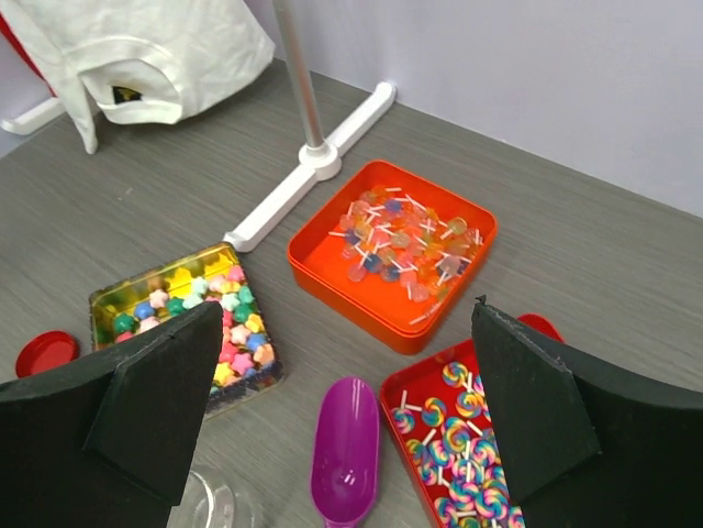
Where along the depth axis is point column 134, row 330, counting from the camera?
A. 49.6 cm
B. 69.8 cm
A
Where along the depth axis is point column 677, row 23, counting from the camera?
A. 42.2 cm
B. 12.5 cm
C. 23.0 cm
A
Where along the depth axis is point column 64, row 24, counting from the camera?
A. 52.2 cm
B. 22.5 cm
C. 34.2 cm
A
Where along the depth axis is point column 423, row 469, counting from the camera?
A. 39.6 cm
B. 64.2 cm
A
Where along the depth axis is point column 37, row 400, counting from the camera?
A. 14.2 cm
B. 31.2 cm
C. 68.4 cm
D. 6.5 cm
D
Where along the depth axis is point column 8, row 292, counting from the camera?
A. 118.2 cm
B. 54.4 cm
B
